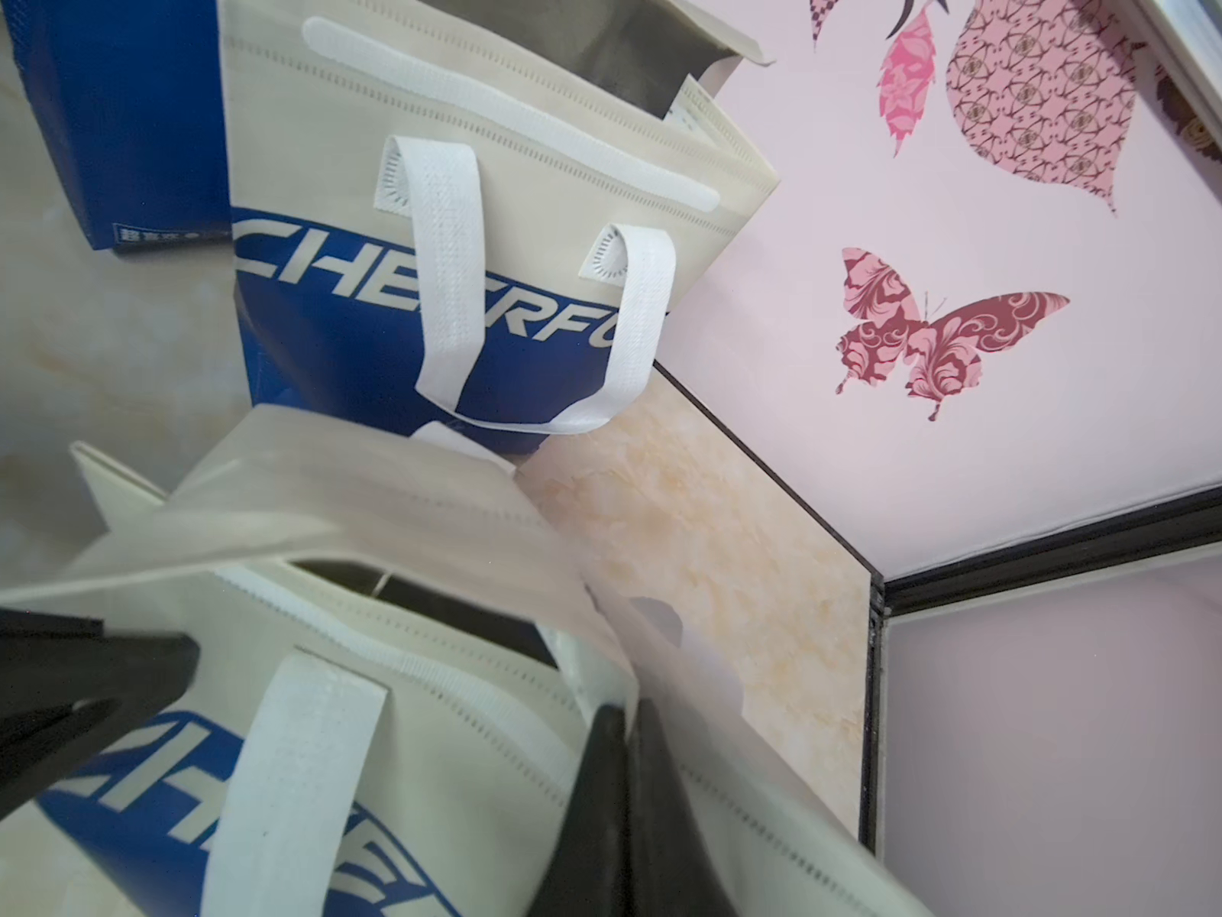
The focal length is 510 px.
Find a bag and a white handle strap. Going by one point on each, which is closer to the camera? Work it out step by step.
Bag: at (440, 173), depth ≈ 17.6 cm
White handle strap: at (313, 807), depth ≈ 12.9 cm
Depths: 12.9 < 17.6
Closer: white handle strap
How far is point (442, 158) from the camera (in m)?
0.177
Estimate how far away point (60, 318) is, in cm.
28.5
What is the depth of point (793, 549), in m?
0.561
